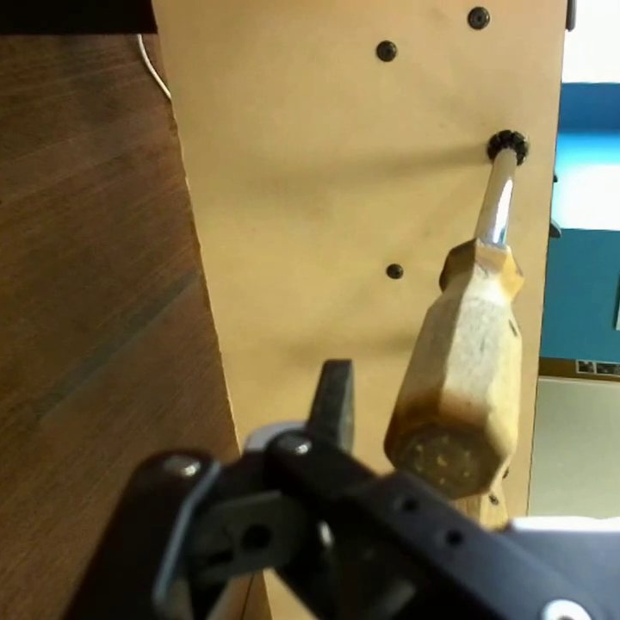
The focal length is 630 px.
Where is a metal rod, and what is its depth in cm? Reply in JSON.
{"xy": [492, 222], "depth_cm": 31.3}
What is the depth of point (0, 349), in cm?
114.5
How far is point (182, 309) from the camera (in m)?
1.744
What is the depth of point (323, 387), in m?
0.139
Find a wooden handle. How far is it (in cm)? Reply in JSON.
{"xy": [450, 442], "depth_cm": 16.8}
